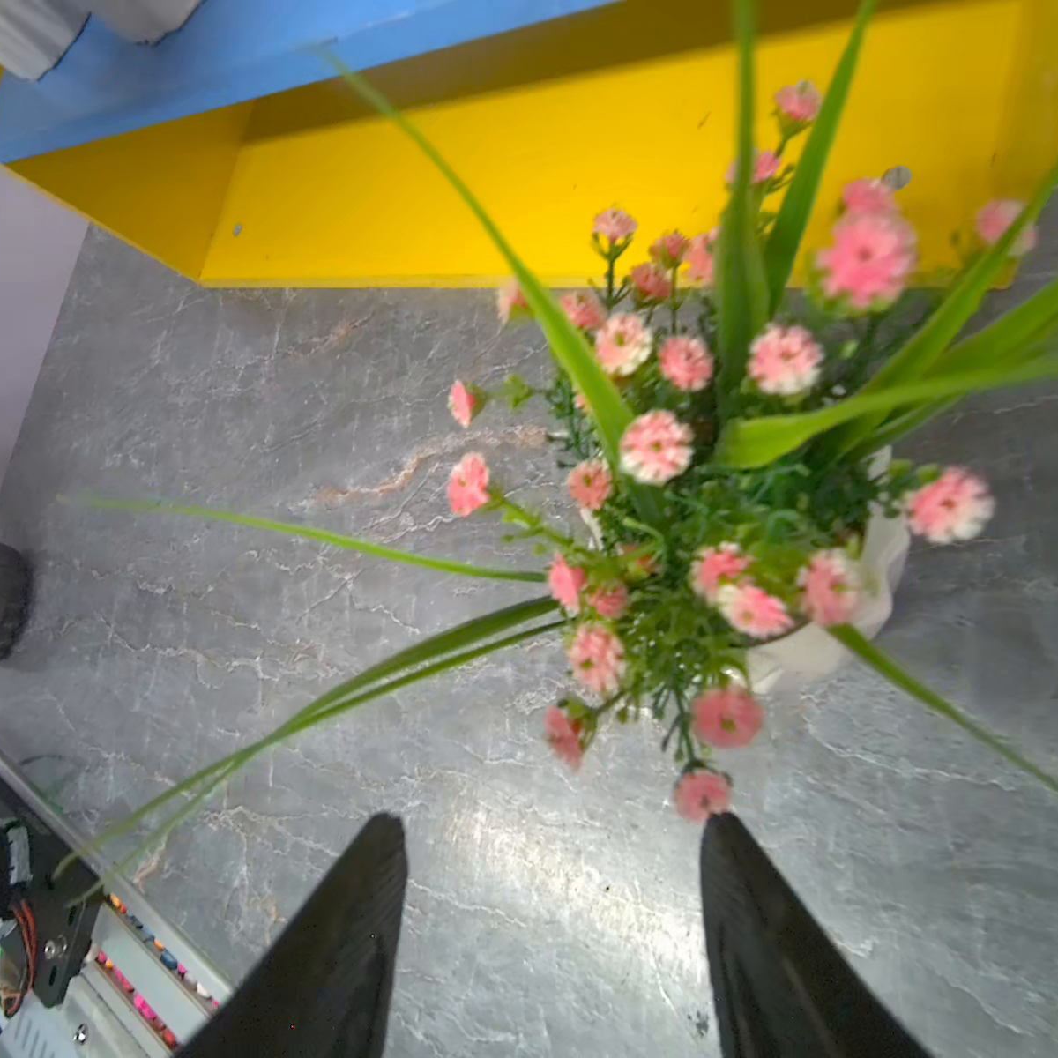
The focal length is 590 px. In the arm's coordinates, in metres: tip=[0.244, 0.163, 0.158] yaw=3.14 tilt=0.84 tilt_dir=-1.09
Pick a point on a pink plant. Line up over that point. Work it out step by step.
Pink plant: pixel (657, 438)
Going straight down, the gripper lands at: (730, 757)
Offset right in the image ≈ 0.022 m (measured parallel to the ground, though from here the point appears left of the landing spot)
Offset up in the image ≈ 0.061 m
Image right, in the arm's axes = (cos(yaw), sin(yaw)) = (cos(3.14), sin(3.14)) = (-1.000, 0.002)
Image up, in the arm's axes = (-sin(yaw), cos(yaw)) = (-0.002, -1.000)
Move = offset right · image right + offset up · image up = 0.022 · (-1.000, 0.002) + 0.061 · (-0.002, -1.000) = (-0.022, -0.061) m
Goal = tip + move = (0.244, 0.163) + (-0.022, -0.061) = (0.222, 0.102) m
Length of the move = √((-0.022)² + (-0.061)²) = 0.065 m
Already lined up (within 0.02 m)? 0.065 ≥ 0.02, so no
